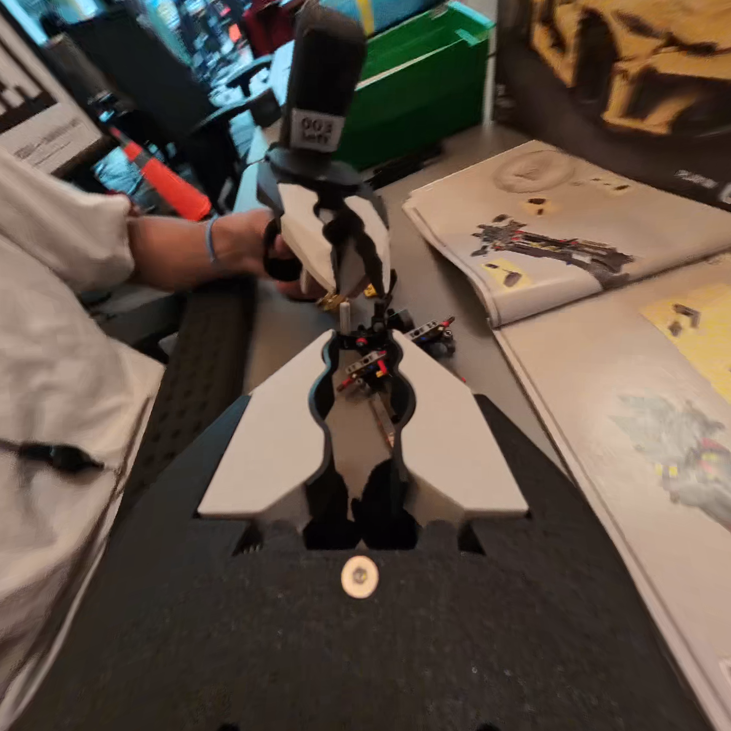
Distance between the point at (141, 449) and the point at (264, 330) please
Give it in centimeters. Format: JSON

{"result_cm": 16.8}

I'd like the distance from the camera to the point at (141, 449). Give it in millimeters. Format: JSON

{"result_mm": 290}

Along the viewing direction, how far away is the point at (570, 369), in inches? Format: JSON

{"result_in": 8.8}

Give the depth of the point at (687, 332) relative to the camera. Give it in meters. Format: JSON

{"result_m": 0.211}

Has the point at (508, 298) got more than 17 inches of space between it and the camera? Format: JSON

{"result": false}

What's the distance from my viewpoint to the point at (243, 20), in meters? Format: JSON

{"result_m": 2.269}

